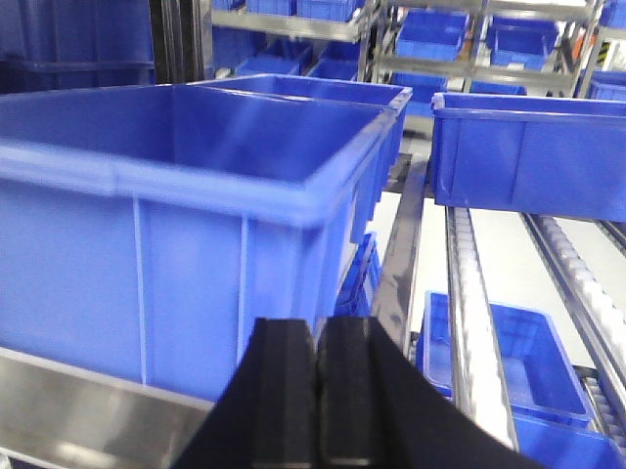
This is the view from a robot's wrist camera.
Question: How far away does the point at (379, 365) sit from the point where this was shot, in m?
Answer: 0.093 metres

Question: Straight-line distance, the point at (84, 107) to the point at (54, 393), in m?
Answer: 0.323 metres

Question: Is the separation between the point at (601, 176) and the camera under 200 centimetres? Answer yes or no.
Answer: Yes

